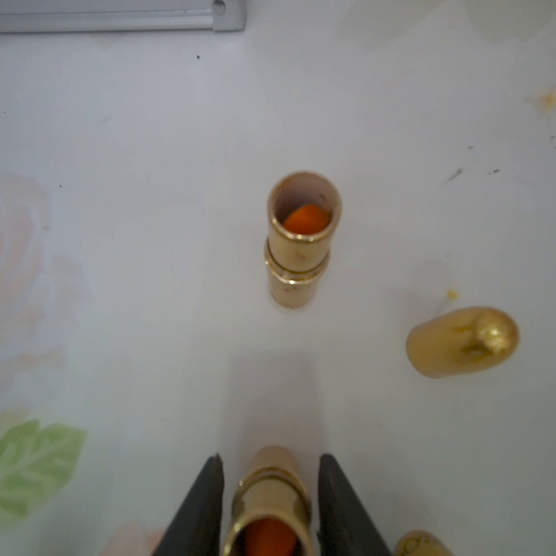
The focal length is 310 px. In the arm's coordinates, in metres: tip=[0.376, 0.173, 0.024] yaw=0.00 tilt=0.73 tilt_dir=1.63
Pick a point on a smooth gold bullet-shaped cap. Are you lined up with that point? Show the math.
Smooth gold bullet-shaped cap: pixel (467, 340)
Where the gripper would land if lowered straight down: (271, 468)
Offset right in the picture: about 0.056 m
Offset up in the picture: about 0.035 m
Picture right, in the arm's axes = (cos(yaw), sin(yaw)) = (cos(0.00), sin(0.00)) = (1.000, 0.000)
Picture up, in the arm's axes = (-sin(yaw), cos(yaw)) = (0.000, 1.000)
Move = offset right * picture right + offset up * picture up = 0.056 * (1.000, 0.000) + 0.035 * (0.000, 1.000) = (0.056, 0.035) m
Target = tip + move = (0.376, 0.173) + (0.056, 0.035) = (0.432, 0.208) m
Length of the move = sqrt(0.056^2 + 0.035^2) = 0.066 m
Lined up (within 0.02 m)? 0.066 >= 0.02, so no
